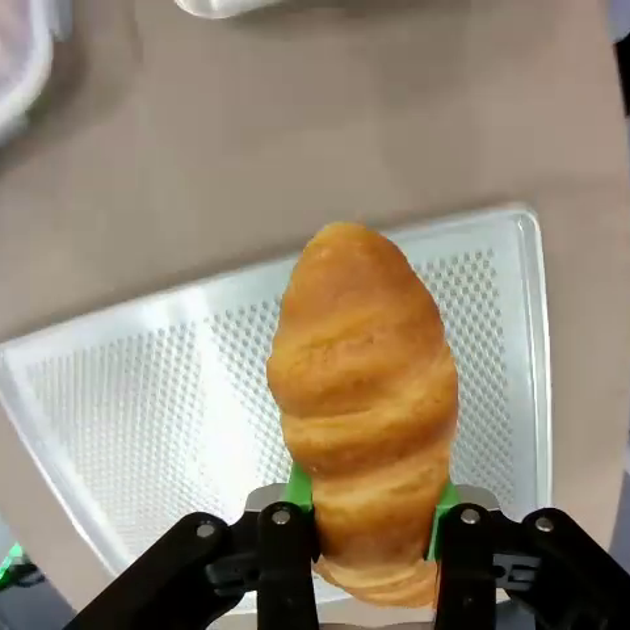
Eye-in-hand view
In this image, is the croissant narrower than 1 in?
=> No
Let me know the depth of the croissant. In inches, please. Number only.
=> 4.0
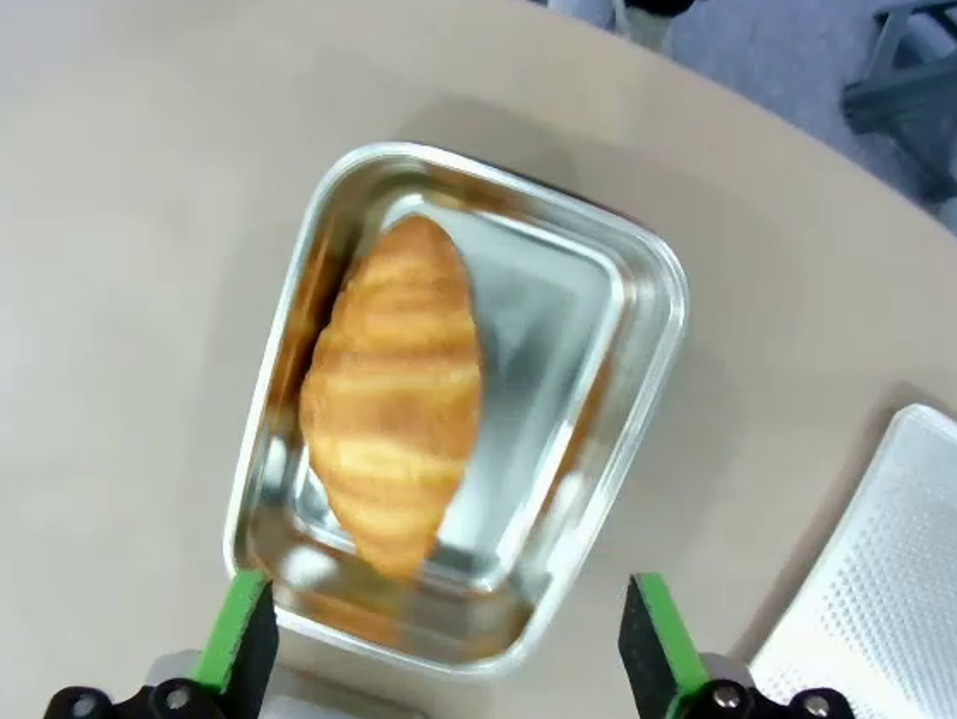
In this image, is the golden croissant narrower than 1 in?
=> No
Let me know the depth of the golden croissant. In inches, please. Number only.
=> 8.4
